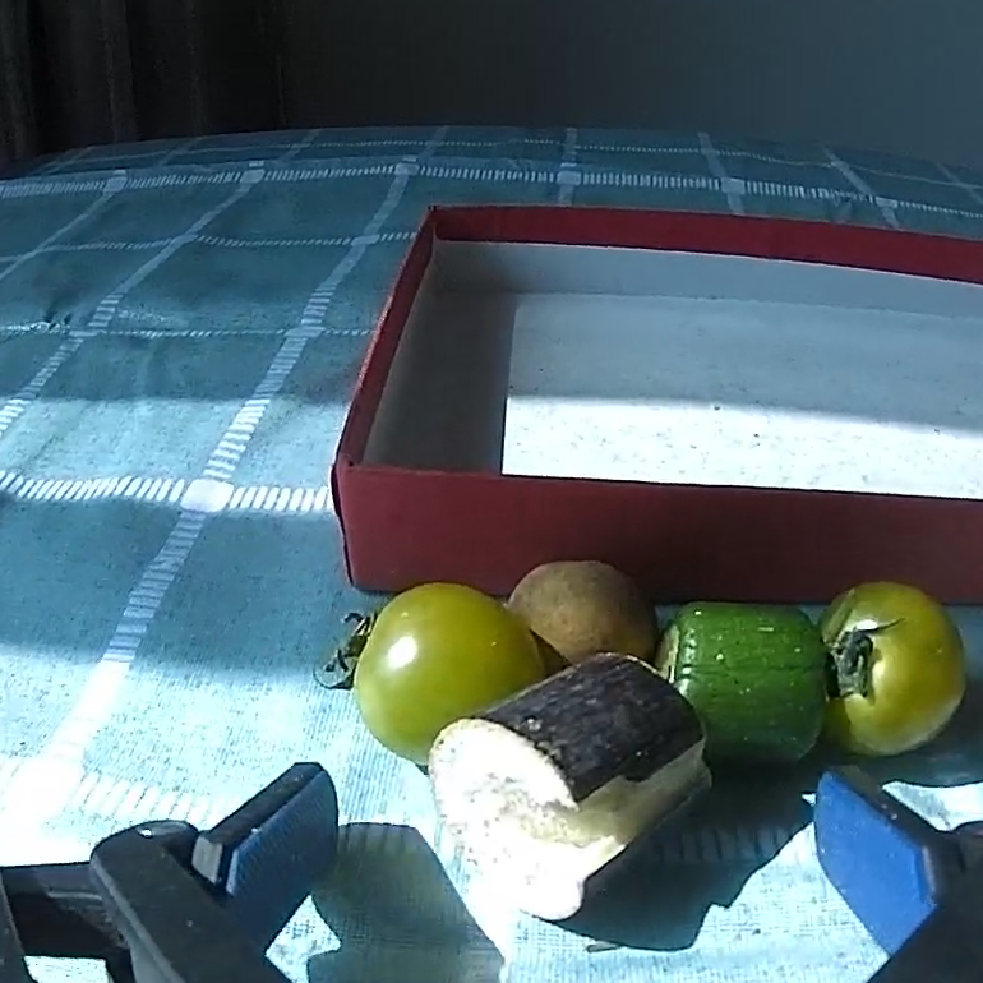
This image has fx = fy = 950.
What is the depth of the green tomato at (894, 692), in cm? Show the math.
Actual size ≈ 3.4 cm
Edge pixels: (891, 582), (896, 753)
Size in the image = √((896 − 891)² + (753 − 582)²) = 171 px
Distance from the camera = focal length × actual size / size in the image = 950 × 3.4 / 171 = 18.9 cm
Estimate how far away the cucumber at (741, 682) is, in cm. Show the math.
Actual size ≈ 3.0 cm
Edge pixels: (739, 762), (744, 605)
Size in the image = √((744 − 739)² + (762 − 605)²) = 157 px
Distance from the camera = focal length × actual size / size in the image = 950 × 3.0 / 157 = 18.2 cm
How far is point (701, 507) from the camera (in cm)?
20.3
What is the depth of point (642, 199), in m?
0.48
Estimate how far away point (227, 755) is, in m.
0.18
